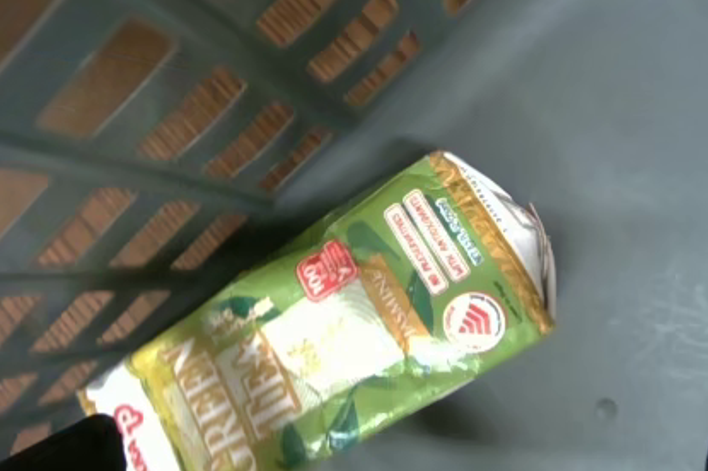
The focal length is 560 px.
the grey gridded basket at (108, 84) from gripper fingertips (millimeters)	81
